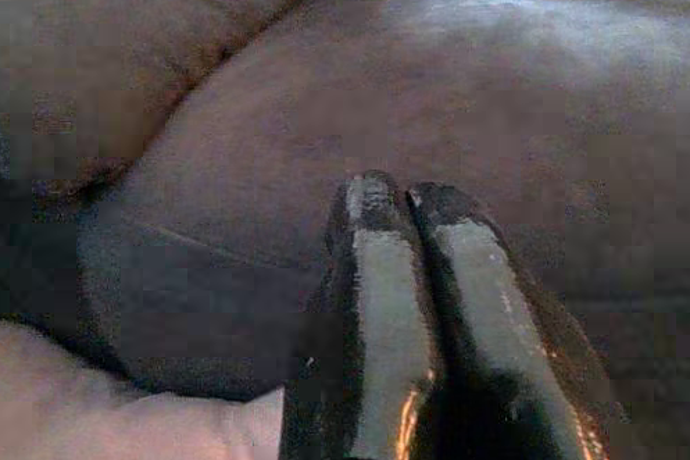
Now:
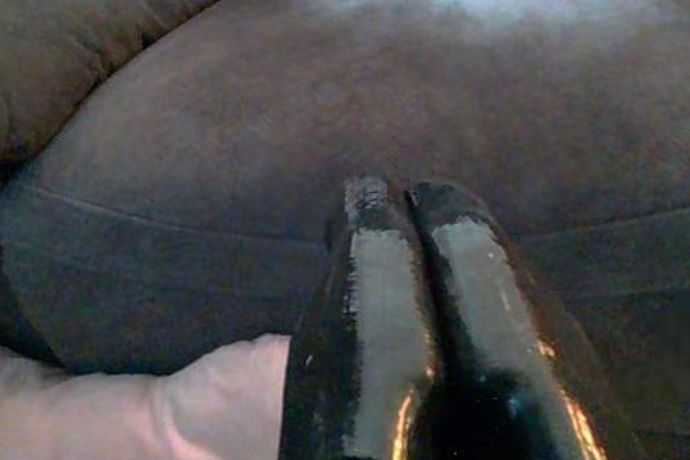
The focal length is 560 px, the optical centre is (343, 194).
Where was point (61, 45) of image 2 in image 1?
[148, 65]
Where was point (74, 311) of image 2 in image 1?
[149, 333]
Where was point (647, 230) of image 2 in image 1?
out of view
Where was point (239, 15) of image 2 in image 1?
[319, 34]
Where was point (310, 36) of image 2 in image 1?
[397, 65]
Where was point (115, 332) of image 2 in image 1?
[189, 356]
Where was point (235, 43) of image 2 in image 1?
[318, 67]
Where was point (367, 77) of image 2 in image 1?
[460, 116]
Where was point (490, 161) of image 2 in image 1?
[592, 219]
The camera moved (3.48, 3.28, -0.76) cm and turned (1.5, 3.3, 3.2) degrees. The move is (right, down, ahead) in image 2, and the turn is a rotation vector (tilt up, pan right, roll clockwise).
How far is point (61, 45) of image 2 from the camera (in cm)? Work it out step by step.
Same point in image 1: (148, 65)
Lens distortion: small
Corrected for the turn = (148, 65) rotated by (-1.5, -3.3, -3.2) degrees = (106, 90)
Parallax in x = 106 - 61 = 45 px
Pixels from centre = 106 - 343 = -237 px
Depth = (focal length · move right - pixels from centre · move ahead) / parallax = (560 · 3.48 - (-237) · (-0.76)) / 45 = (1948.8 - 180.12) / 45 = 1768.68 / 45 = 39.3 cm
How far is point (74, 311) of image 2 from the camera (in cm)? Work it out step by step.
Same point in image 1: (149, 333)
Lens distortion: small
Corrected for the turn = (149, 333) rotated by (-1.5, -3.3, -3.2) degrees = (119, 364)
Parallax in y = 364 - 311 = 53 px
Pixels from centre = 364 - 194 = 170 px
Depth = (focal length · move down - pixels from centre · move ahead) / parallax = (560 · 3.28 - 170 · (-0.76)) / 53 = (1836.8 - (-129.2)) / 53 = 1966 / 53 = 37.1 cm
